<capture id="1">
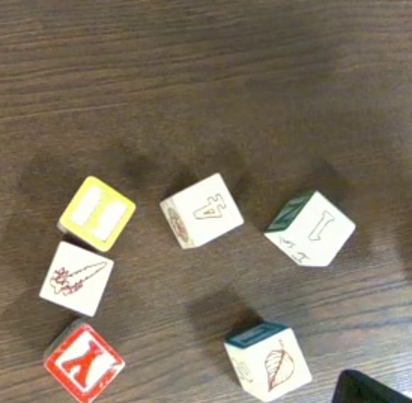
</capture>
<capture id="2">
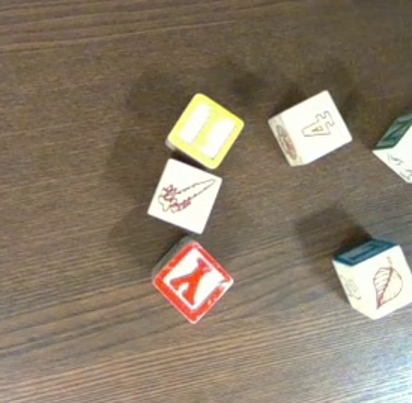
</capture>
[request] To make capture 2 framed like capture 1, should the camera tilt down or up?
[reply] Up
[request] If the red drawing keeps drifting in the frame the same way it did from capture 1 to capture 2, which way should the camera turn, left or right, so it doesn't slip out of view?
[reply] Right
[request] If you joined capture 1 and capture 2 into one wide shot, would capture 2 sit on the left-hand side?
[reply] Yes
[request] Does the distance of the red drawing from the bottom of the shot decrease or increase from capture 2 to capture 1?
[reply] Decrease
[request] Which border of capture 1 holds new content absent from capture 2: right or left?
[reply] Right
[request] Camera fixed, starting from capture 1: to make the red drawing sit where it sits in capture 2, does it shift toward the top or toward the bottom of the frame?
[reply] Toward the top
